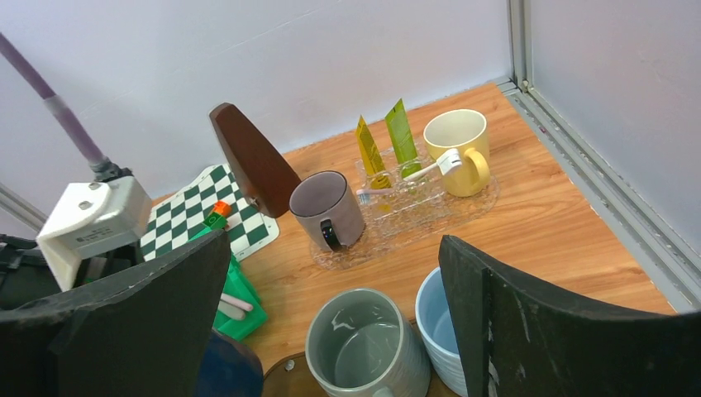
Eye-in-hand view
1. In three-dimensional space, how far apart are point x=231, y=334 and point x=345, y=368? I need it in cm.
16.4
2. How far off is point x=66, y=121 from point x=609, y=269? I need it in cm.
48.9
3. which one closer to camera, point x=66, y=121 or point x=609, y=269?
point x=66, y=121
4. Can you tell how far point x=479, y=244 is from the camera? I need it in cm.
45.0
